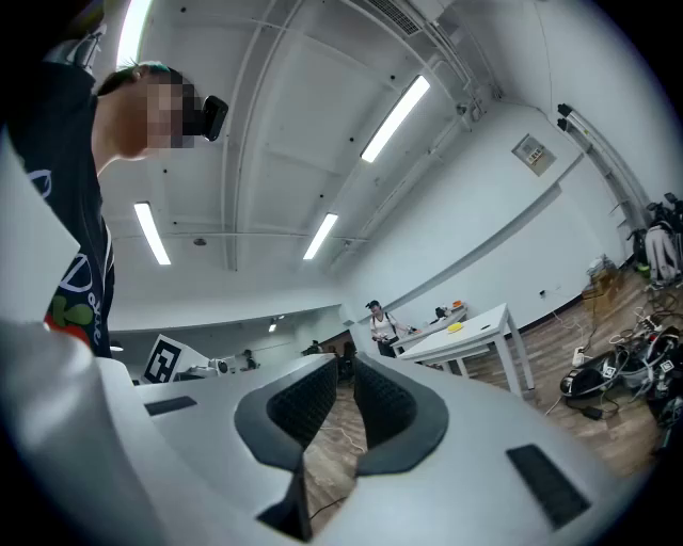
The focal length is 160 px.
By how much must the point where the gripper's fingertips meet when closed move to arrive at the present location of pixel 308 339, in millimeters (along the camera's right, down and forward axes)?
(-1306, 2564, 5769)

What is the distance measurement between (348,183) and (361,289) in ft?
8.479

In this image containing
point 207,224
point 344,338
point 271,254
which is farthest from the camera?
point 344,338

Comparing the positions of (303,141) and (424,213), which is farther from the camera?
(424,213)

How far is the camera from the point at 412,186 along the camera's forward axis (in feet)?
8.929

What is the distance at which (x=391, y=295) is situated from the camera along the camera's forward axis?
3.372m

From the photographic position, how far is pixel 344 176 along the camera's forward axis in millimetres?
2485

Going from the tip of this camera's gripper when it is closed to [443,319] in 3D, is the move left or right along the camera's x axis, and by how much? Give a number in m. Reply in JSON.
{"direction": "right", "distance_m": 1.595}

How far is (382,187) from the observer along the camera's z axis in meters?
2.794

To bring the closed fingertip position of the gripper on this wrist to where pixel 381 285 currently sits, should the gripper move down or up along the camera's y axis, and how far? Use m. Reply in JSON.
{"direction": "down", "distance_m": 0.249}

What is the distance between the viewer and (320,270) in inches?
186.62

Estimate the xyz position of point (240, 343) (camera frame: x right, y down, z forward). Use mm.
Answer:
(-3684, 2597, 4957)

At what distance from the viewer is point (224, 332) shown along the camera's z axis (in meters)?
4.905

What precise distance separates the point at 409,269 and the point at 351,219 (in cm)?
159.7

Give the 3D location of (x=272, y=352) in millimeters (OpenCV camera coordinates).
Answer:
(-2505, 2874, 5132)

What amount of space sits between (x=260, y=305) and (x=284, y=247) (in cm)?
142.3

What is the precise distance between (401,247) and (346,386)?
3558 millimetres

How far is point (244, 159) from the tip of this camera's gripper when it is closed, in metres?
2.438

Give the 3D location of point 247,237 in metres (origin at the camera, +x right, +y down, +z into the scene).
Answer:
(-1.856, -0.672, 2.818)

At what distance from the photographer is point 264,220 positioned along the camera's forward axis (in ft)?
8.859

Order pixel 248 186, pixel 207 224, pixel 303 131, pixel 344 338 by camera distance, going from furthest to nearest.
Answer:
pixel 344 338
pixel 207 224
pixel 248 186
pixel 303 131

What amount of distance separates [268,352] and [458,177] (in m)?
6.974

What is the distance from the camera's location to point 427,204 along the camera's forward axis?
8.393ft

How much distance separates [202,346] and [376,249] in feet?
21.433

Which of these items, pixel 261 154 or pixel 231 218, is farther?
pixel 231 218

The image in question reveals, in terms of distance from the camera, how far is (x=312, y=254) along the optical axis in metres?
3.120
